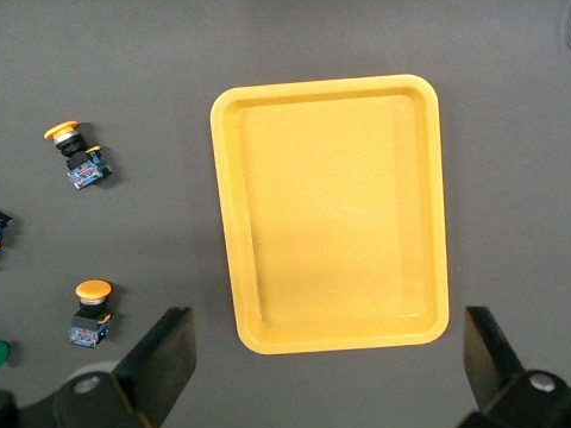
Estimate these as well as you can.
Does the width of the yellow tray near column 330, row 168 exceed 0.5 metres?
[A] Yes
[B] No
[B] No
